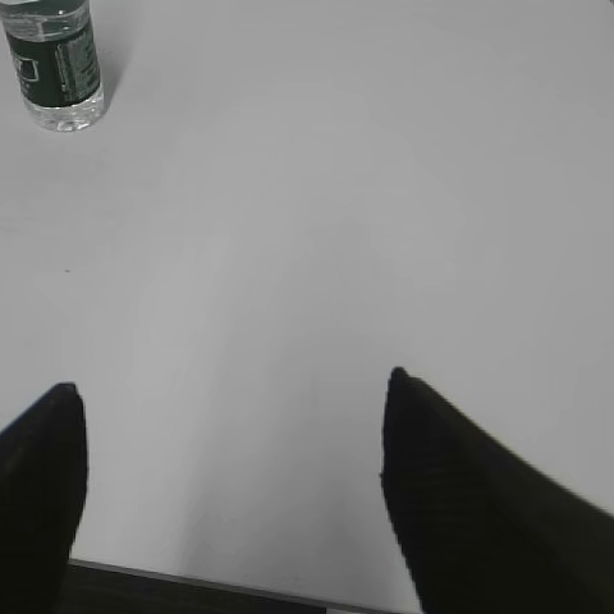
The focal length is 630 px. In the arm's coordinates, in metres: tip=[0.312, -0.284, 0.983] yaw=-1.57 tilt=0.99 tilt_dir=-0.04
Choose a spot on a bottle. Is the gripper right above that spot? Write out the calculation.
Bottle: at (54, 67)
Spot straight below the gripper: (201, 579)
Gap right in the image ~ -0.101 m
Gap up in the image ~ 0.300 m
Image right, in the arm's axes = (cos(yaw), sin(yaw)) = (cos(-1.57), sin(-1.57)) = (0.001, -1.000)
Image up, in the arm's axes = (-sin(yaw), cos(yaw)) = (1.000, 0.001)
Move = gap right * image right + gap up * image up = -0.101 * (0.001, -1.000) + 0.300 * (1.000, 0.001) = (0.300, 0.101) m
New position = tip + move = (0.312, -0.284) + (0.300, 0.101) = (0.612, -0.183) m
Distance to move = sqrt(0.300**2 + 0.101**2) = 0.317 m
Lined up (within 0.02 m)? 0.317 >= 0.02, so no
